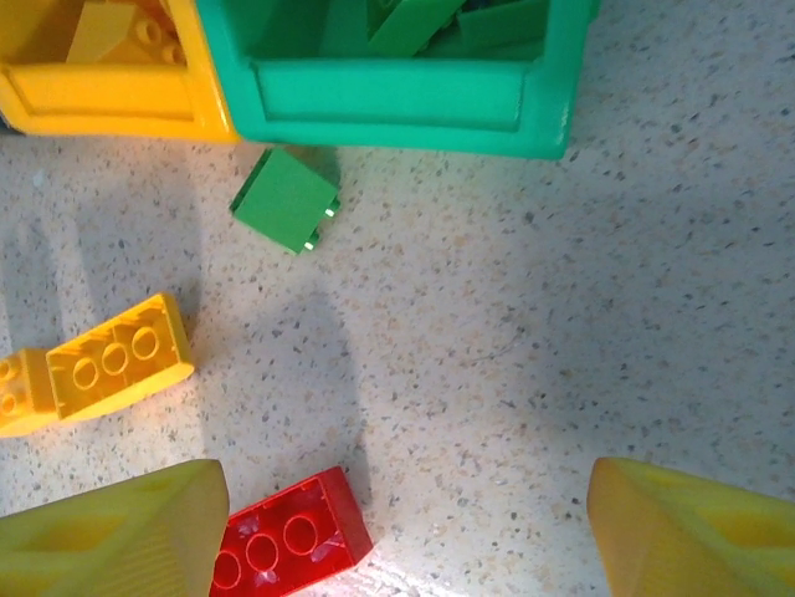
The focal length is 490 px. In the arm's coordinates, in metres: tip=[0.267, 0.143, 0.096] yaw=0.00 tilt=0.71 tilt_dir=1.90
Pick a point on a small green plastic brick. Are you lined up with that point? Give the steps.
Small green plastic brick: at (286, 198)
Going straight down, the gripper lands at: (470, 446)
Error right in the picture ≈ -0.063 m
Error up in the picture ≈ 0.092 m
Picture right, in the arm's axes = (cos(yaw), sin(yaw)) = (cos(0.00), sin(0.00)) = (1.000, 0.000)
Picture up, in the arm's axes = (-sin(yaw), cos(yaw)) = (0.000, 1.000)
Move = error right · picture right + error up · picture up = -0.063 · (1.000, 0.000) + 0.092 · (0.000, 1.000) = (-0.063, 0.092) m
New position = tip + move = (0.267, 0.143) + (-0.063, 0.092) = (0.204, 0.235) m
Length of the move = √((-0.063)² + 0.092²) = 0.112 m
Lined up (within 0.02 m)? 0.112 ≥ 0.02, so no
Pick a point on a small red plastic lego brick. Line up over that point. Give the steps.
Small red plastic lego brick: at (304, 534)
Going straight down, the gripper lands at: (470, 446)
Error right in the picture ≈ -0.056 m
Error up in the picture ≈ -0.029 m
Picture right, in the arm's axes = (cos(yaw), sin(yaw)) = (cos(0.00), sin(0.00)) = (1.000, 0.000)
Picture up, in the arm's axes = (-sin(yaw), cos(yaw)) = (0.000, 1.000)
Move = error right · picture right + error up · picture up = -0.056 · (1.000, 0.000) + (-0.029) · (0.000, 1.000) = (-0.056, -0.029) m
New position = tip + move = (0.267, 0.143) + (-0.056, -0.029) = (0.211, 0.114) m
Length of the move = √((-0.056)² + (-0.029)²) = 0.063 m
Already lined up (within 0.02 m)? 0.063 ≥ 0.02, so no
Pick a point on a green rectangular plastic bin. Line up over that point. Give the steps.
Green rectangular plastic bin: at (302, 80)
Going straight down, the gripper lands at: (470, 446)
Error right in the picture ≈ -0.046 m
Error up in the picture ≈ 0.123 m
Picture right, in the arm's axes = (cos(yaw), sin(yaw)) = (cos(0.00), sin(0.00)) = (1.000, 0.000)
Picture up, in the arm's axes = (-sin(yaw), cos(yaw)) = (0.000, 1.000)
Move = error right · picture right + error up · picture up = -0.046 · (1.000, 0.000) + 0.123 · (0.000, 1.000) = (-0.046, 0.123) m
New position = tip + move = (0.267, 0.143) + (-0.046, 0.123) = (0.221, 0.266) m
Length of the move = √((-0.046)² + 0.123²) = 0.131 m
Already lined up (within 0.02 m)? 0.131 ≥ 0.02, so no
